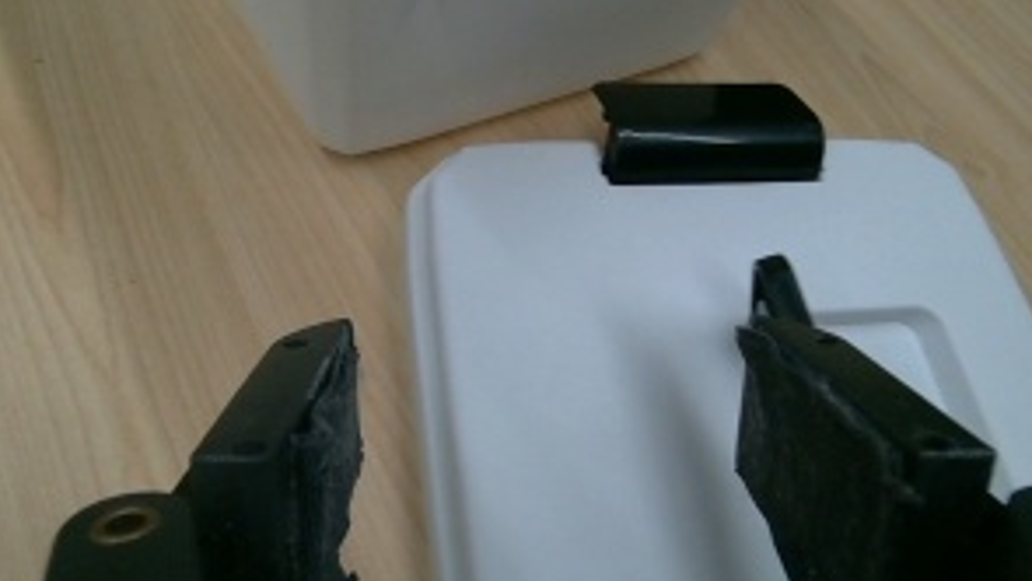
Would you mind estimating how wide the black latch at column 704, row 131 is? -> approximately 0.030 m
Give the depth of the black latch at column 704, row 131 relative to the camera. -> approximately 0.215 m
